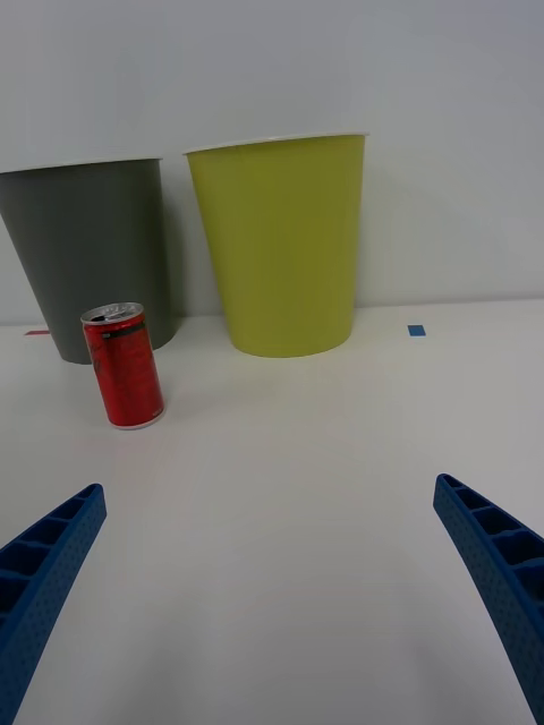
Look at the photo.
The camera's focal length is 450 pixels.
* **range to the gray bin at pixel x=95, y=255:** 49.5 centimeters.
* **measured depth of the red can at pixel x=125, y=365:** 37.4 centimeters.
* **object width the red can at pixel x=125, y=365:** 5.0 centimeters.
